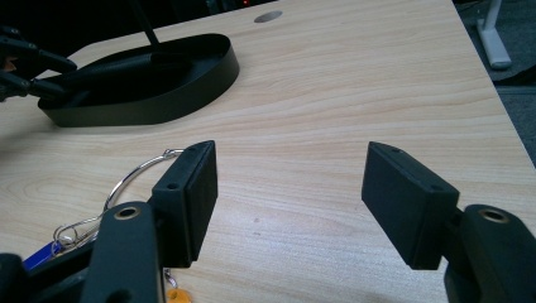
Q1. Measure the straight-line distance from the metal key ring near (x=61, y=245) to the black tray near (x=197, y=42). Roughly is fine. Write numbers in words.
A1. two hundred ninety-two millimetres

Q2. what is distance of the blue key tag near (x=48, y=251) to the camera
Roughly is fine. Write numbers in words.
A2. one hundred eighty-seven millimetres

